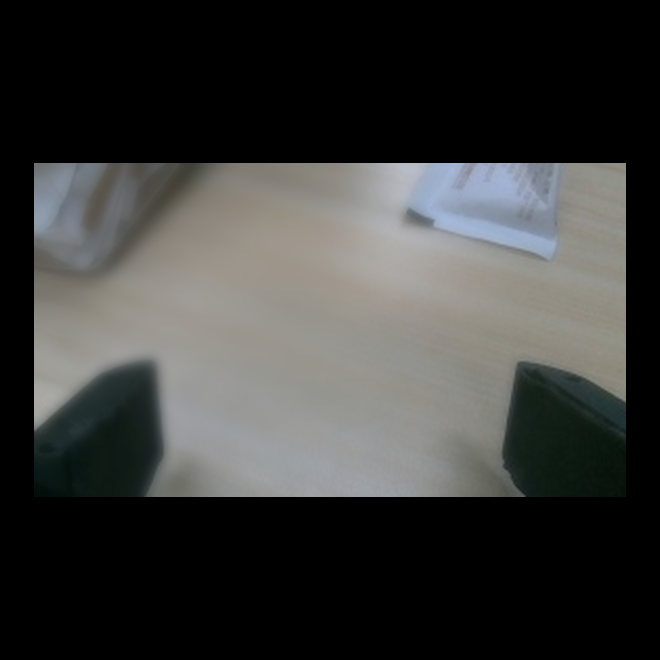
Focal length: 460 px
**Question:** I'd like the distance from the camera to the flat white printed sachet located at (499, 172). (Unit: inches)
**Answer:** The camera is 6.3in from the flat white printed sachet located at (499, 172).

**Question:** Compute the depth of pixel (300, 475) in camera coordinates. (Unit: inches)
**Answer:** Estimated at 4.1in.

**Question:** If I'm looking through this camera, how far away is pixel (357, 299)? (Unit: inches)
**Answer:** About 5.4in from the camera.

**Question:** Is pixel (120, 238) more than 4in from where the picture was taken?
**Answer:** yep

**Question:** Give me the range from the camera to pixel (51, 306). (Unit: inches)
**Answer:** Maybe 5.0in.

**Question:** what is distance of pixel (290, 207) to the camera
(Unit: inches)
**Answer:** Maybe 6.3in.

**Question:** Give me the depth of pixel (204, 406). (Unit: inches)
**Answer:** Close to 4.5in.

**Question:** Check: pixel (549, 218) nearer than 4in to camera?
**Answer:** nope

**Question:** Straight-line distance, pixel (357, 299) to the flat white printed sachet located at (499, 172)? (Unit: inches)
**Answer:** My estimate is 2.7in.

